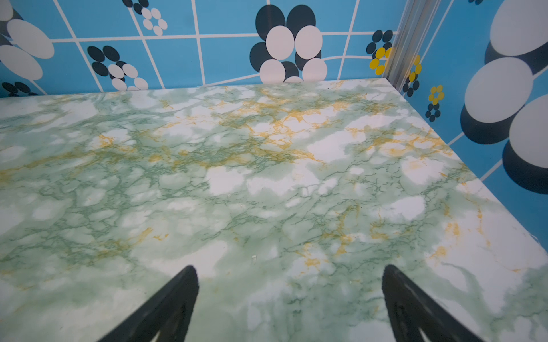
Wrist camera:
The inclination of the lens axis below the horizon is 50°.
